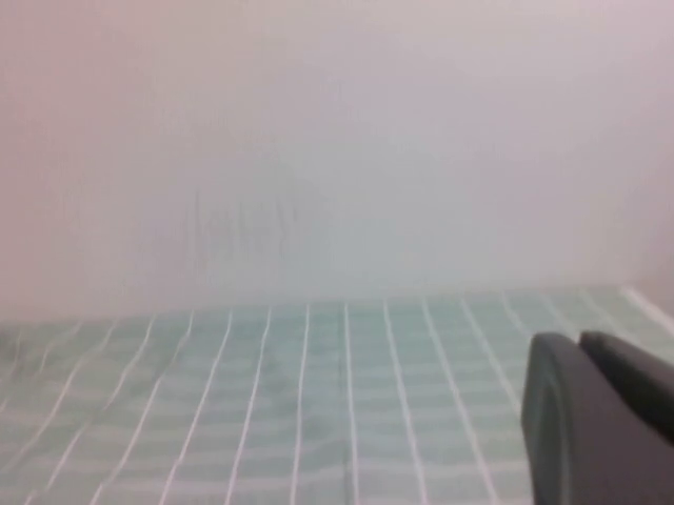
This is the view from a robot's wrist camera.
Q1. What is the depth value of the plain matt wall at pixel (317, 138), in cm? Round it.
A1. Approximately 72 cm

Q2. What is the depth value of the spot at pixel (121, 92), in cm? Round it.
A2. Approximately 71 cm

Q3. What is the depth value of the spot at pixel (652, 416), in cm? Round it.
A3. Approximately 9 cm

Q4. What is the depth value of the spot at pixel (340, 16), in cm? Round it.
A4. Approximately 66 cm

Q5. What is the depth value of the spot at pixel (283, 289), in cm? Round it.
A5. Approximately 79 cm

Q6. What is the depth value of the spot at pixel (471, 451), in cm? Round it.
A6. Approximately 48 cm

